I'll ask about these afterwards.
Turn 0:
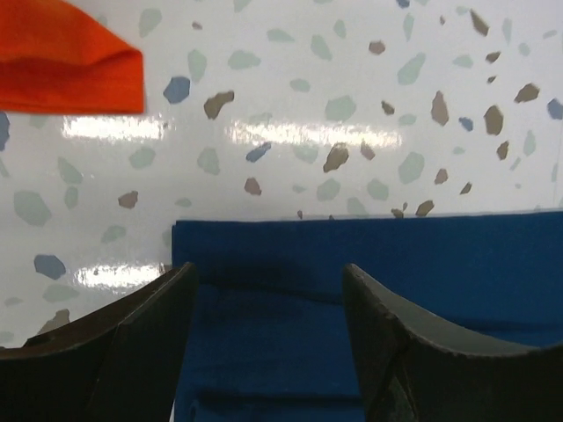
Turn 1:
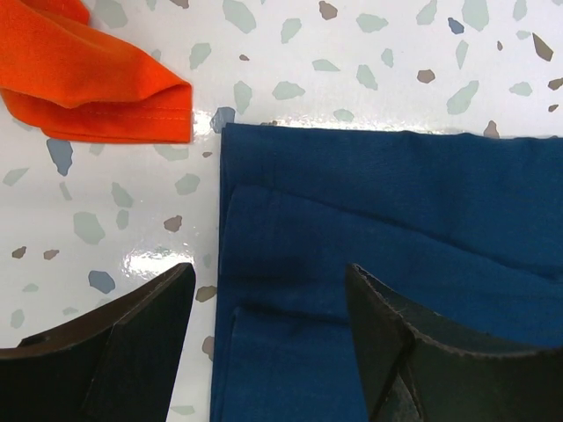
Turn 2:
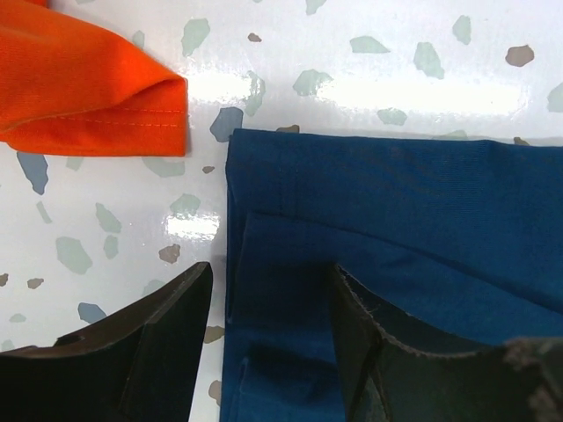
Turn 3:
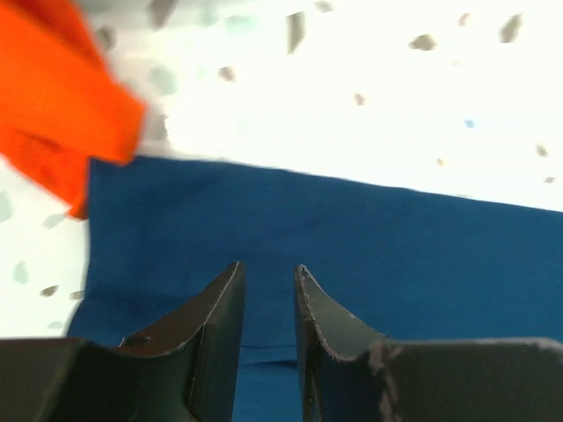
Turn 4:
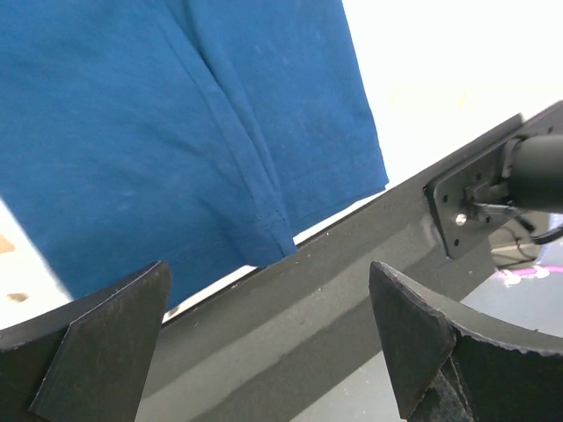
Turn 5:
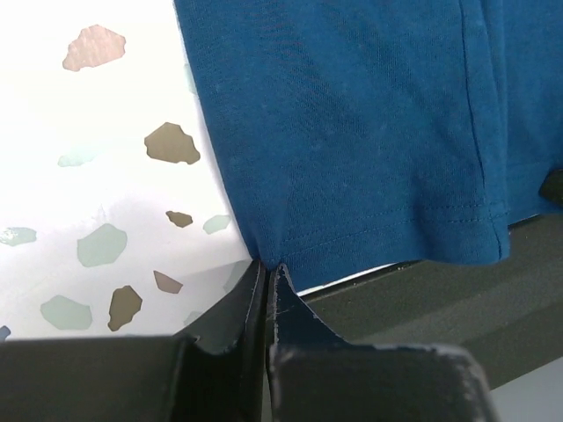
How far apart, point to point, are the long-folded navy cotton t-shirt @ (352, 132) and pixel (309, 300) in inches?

3.1 inches

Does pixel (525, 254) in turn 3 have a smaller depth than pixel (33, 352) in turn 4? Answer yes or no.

No

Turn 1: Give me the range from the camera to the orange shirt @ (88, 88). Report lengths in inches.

5.4 inches

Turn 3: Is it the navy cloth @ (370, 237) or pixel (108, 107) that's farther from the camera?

The navy cloth @ (370, 237)

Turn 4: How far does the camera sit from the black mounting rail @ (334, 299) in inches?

9.6 inches

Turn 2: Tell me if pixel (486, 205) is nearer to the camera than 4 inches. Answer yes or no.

No

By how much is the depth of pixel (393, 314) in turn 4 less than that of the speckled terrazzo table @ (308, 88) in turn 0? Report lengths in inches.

3.0 inches

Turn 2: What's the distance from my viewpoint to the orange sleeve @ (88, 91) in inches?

4.5 inches

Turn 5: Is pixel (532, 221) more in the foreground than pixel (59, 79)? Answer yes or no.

No

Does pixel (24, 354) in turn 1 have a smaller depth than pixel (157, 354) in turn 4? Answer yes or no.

Yes

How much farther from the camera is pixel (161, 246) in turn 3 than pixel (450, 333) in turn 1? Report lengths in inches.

4.9 inches

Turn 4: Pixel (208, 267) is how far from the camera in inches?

7.9 inches

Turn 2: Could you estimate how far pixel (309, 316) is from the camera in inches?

6.4 inches

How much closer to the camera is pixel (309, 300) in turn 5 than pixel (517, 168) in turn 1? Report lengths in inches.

1.3 inches

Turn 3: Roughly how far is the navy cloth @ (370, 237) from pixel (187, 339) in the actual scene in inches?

6.3 inches

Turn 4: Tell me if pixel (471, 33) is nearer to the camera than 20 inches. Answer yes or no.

Yes

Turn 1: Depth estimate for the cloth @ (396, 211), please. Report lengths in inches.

7.7 inches

